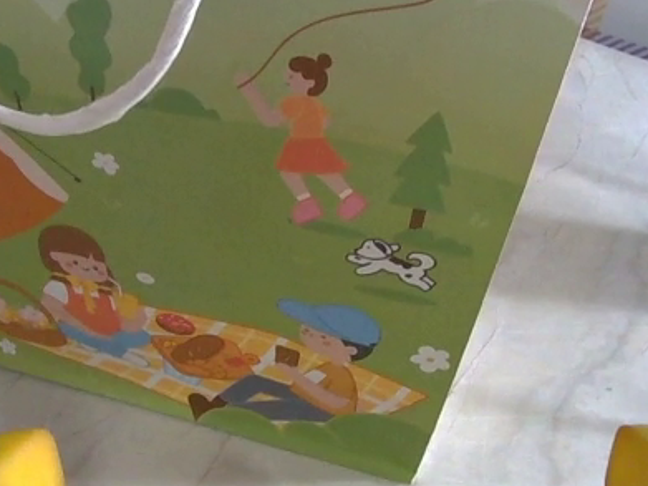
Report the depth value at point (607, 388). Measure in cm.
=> Measured from the camera, point (607, 388) is 32.1 cm away.
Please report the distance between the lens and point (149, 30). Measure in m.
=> The distance between the lens and point (149, 30) is 0.161 m.
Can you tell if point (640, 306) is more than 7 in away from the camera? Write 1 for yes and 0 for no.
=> 1
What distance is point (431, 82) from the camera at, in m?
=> Along the camera's viewing axis, point (431, 82) is 0.153 m out.
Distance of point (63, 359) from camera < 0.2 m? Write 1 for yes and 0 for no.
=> 0
